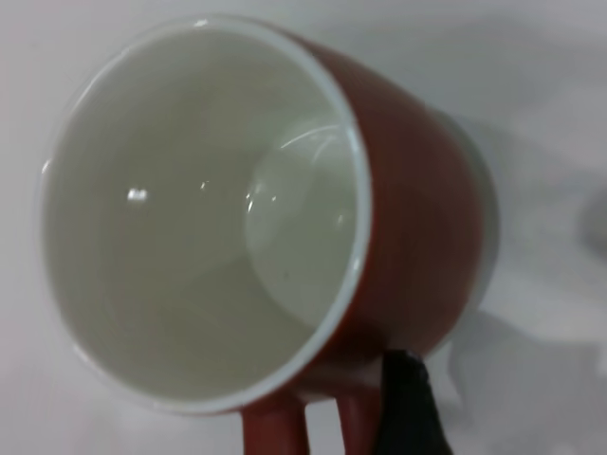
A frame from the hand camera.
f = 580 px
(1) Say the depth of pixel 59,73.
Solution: roughly 216 millimetres
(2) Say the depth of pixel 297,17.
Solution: roughly 171 millimetres
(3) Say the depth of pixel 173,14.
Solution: roughly 193 millimetres
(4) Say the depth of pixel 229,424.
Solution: roughly 182 millimetres
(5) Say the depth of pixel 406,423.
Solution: roughly 92 millimetres
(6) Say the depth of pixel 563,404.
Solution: roughly 140 millimetres
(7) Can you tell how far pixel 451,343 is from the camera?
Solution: roughly 152 millimetres
